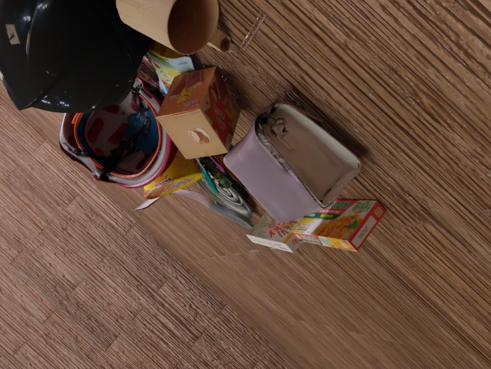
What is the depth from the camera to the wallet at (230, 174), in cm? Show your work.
Opposite edges: (216, 155), (247, 191)
Actual size parallel to the image plane ≈ 9.2 cm
Size in the image = √((247 - 216)² + (191 - 155)²) = 48 px
Focal length ≈ 530 px
Depth = focal length · actual size / size in the image = 530 · 9.2 / 48 = 101.6 cm
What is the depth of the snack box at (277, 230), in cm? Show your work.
Opposite edges: (249, 230), (301, 243)
Actual size parallel to the image plane ≈ 10.2 cm
Size in the image = √((301 - 249)² + (243 - 230)²) = 54 px
Depth = focal length · actual size / size in the image = 530 · 10.2 / 54 = 100.1 cm
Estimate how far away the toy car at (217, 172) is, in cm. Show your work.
Opposite edges: (205, 157), (227, 187)
Actual size parallel to the image plane ≈ 7.8 cm
Size in the image = √((227 - 205)² + (187 - 157)²) = 37 px
Depth = focal length · actual size / size in the image = 530 · 7.8 / 37 = 111.7 cm
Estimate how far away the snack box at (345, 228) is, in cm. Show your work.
Opposite edges: (292, 232), (385, 210)
Actual size parallel to the image plane ≈ 14.6 cm
Size in the image = √((385 - 292)² + (232 - 210)²) = 96 px
Depth = focal length · actual size / size in the image = 530 · 14.6 / 96 = 80.6 cm
